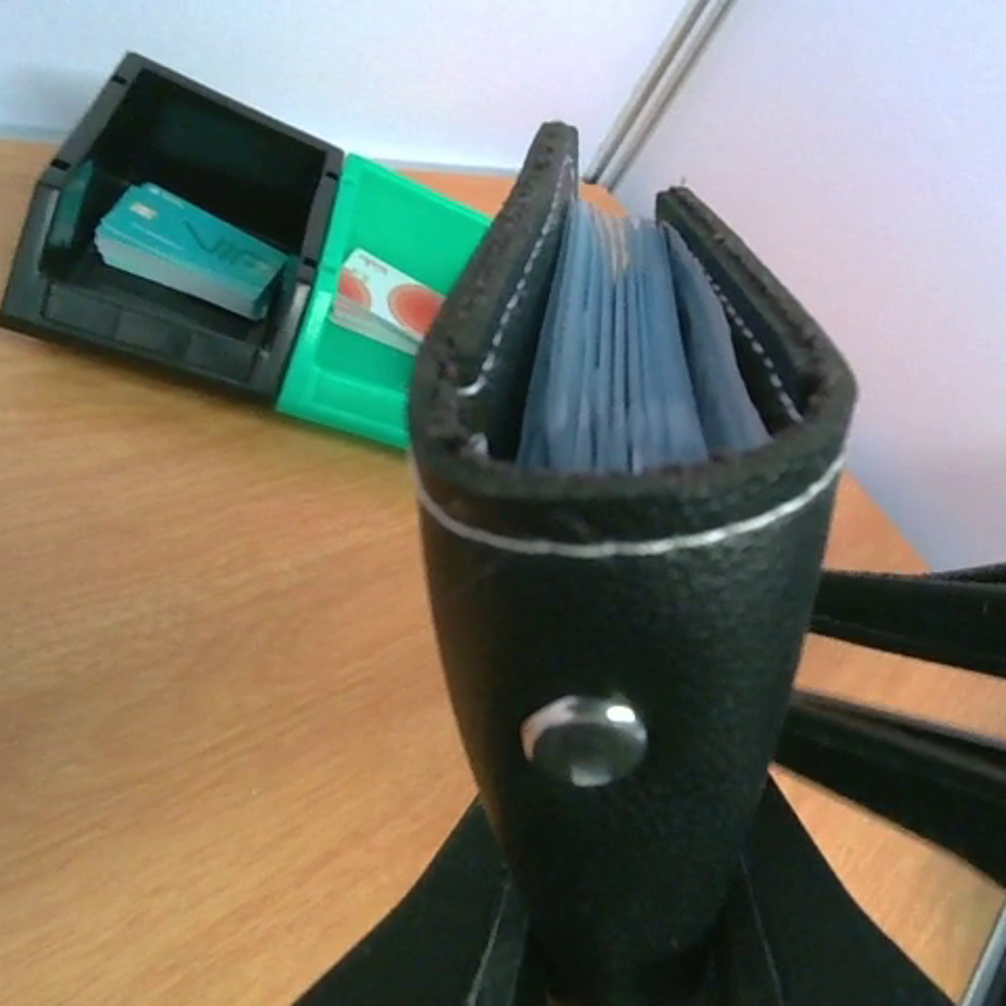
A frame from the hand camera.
I need the width of the card holder seen at (625, 525). In cm, please. -> Roughly 2.4cm.
How far from the camera would you say the card holder seen at (625, 525) is? In cm, please. -> Roughly 4.2cm.
